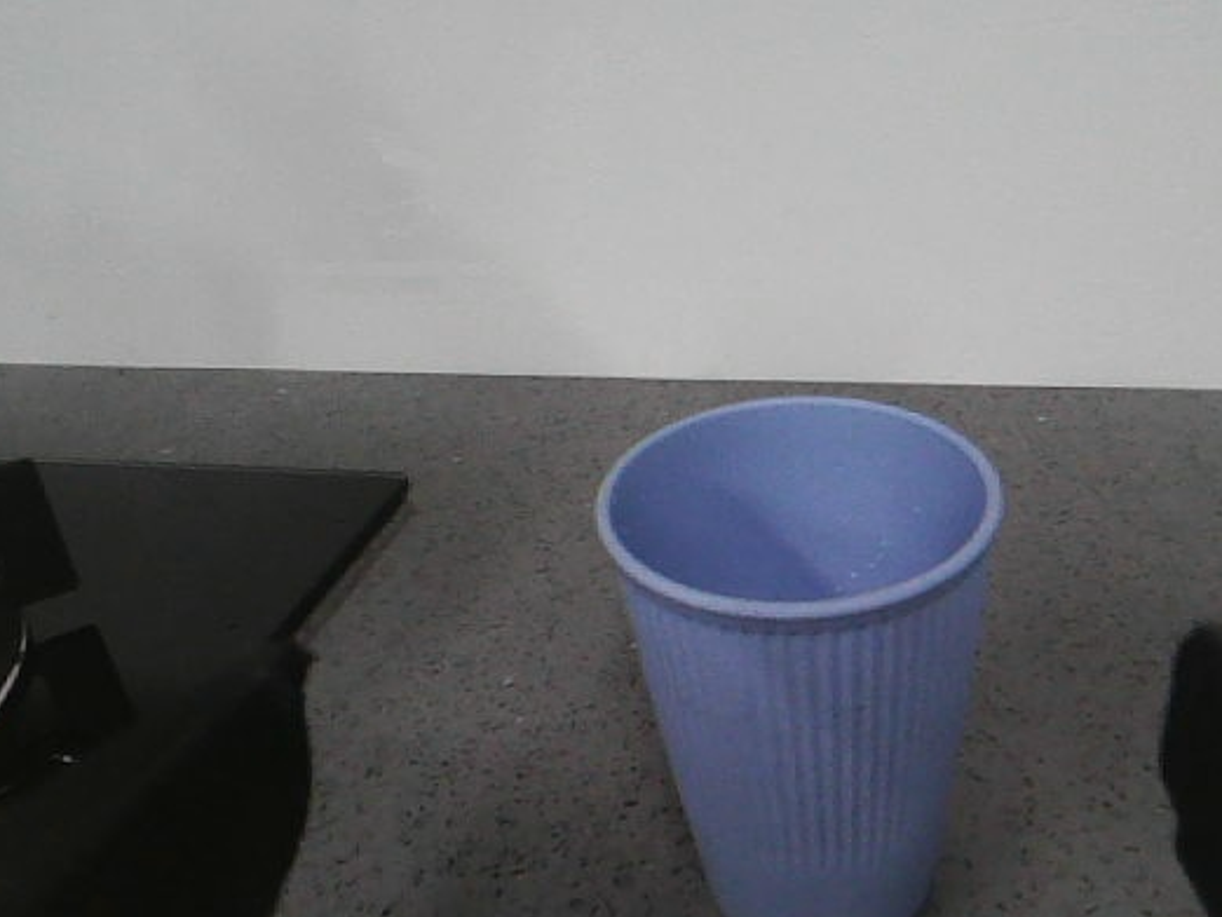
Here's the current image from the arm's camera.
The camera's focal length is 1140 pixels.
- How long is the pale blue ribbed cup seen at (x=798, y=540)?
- That's around 4.6 in.
